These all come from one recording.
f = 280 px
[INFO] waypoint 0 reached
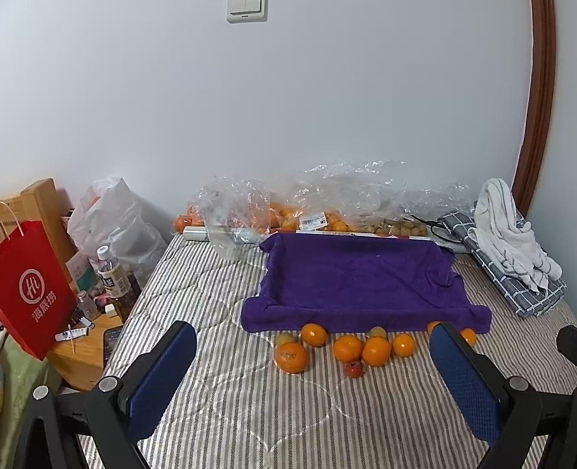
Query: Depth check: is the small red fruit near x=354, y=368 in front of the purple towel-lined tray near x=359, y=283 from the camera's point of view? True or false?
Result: true
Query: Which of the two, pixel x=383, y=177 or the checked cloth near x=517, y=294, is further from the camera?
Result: pixel x=383, y=177
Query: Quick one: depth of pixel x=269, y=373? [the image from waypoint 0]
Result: ~0.34 m
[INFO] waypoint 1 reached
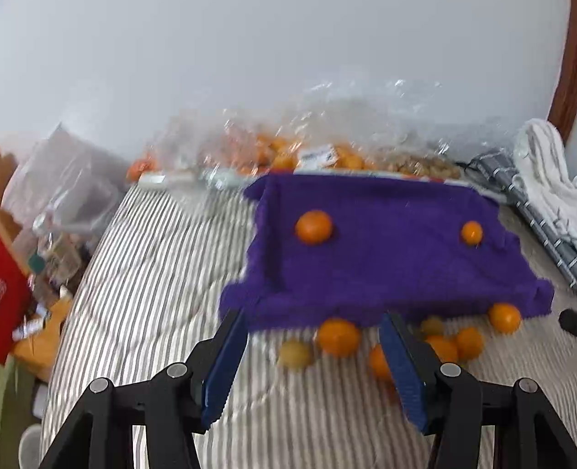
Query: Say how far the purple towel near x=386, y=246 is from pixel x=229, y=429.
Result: ~0.26 m
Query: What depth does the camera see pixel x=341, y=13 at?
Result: ~0.36 m
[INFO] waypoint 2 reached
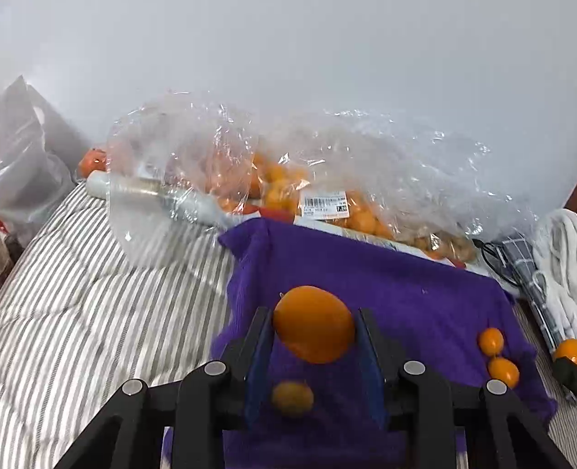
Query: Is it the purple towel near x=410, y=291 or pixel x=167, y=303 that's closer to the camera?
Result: pixel x=167, y=303
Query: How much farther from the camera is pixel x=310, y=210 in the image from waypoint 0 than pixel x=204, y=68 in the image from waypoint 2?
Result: 0.31 m
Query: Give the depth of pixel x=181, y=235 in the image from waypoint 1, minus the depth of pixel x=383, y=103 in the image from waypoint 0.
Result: -0.23 m
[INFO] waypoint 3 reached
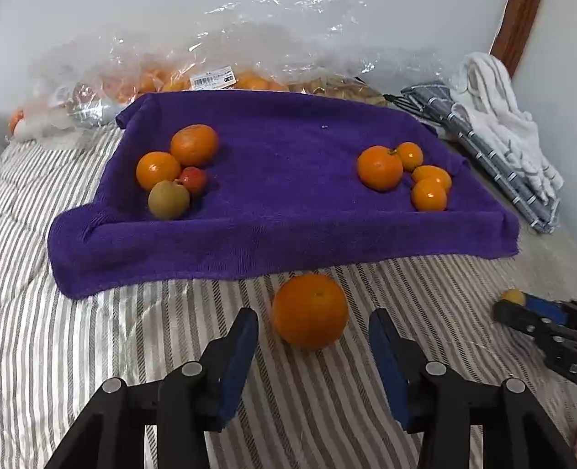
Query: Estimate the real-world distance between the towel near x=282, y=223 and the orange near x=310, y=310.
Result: ~0.05 m
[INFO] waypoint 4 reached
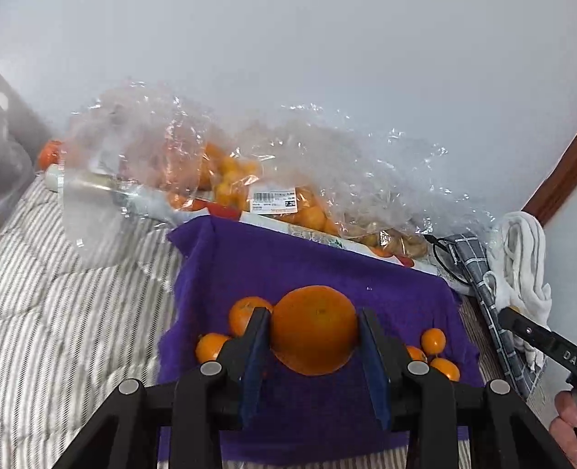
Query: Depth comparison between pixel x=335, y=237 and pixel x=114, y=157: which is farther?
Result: pixel x=335, y=237
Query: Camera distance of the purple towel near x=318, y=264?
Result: ~0.31 m
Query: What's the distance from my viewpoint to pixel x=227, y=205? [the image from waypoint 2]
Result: ~0.28 m
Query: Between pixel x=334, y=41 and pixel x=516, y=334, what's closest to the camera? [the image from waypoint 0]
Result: pixel x=516, y=334
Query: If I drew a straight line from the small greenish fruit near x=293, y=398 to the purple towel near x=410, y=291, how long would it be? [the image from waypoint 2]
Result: ~0.20 m
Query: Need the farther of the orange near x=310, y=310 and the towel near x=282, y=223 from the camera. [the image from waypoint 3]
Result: the towel
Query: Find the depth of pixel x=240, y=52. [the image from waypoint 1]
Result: ~0.40 m
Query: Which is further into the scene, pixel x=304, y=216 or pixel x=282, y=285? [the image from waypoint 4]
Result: pixel x=304, y=216
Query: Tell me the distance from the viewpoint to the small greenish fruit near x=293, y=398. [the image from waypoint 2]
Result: ~0.16 m
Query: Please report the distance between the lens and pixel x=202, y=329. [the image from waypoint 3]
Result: ~0.14 m
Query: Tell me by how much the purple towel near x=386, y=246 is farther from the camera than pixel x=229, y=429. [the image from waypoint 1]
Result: ~0.15 m
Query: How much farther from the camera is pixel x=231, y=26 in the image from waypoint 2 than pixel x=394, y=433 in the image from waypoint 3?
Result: 0.17 m
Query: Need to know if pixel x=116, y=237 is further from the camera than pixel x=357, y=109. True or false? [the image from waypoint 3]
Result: false
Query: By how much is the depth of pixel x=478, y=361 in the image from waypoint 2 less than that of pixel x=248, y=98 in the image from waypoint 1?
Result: 0.22 m
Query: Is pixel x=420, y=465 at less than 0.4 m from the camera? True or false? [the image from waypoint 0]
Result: true
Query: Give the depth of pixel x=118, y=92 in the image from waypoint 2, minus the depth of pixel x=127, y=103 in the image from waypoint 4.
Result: 0.08 m
